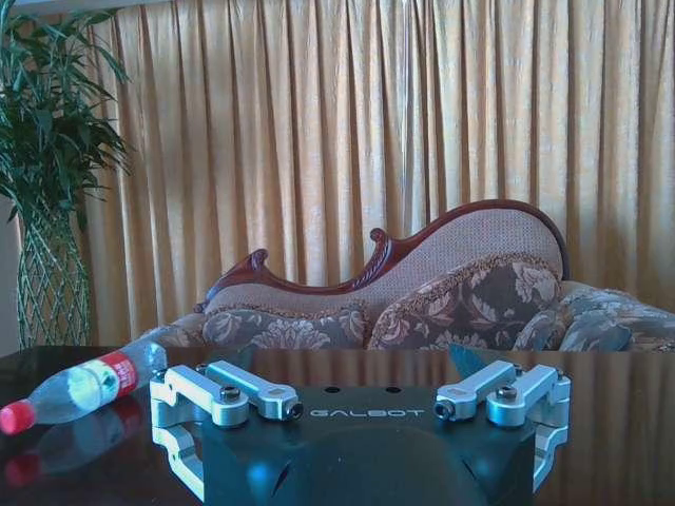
The picture puts the bottle seen at (83, 387) at a depth of 0.51 metres.
The spot at pixel (123, 316) lies at roughly 2.67 metres from the camera.
The depth of the spot at pixel (323, 325) is 1.69 metres.
Looking through the camera, the spot at pixel (172, 108) is about 2.50 metres away.
As the crow flies, the spot at pixel (123, 187) to the bottle seen at (83, 387) is 2.38 metres.
The estimated distance from the spot at pixel (172, 108) to the spot at pixel (123, 316) is 1.36 metres.
The 3D distance between the spot at pixel (567, 97) and the spot at pixel (282, 232) comes to 1.75 metres.
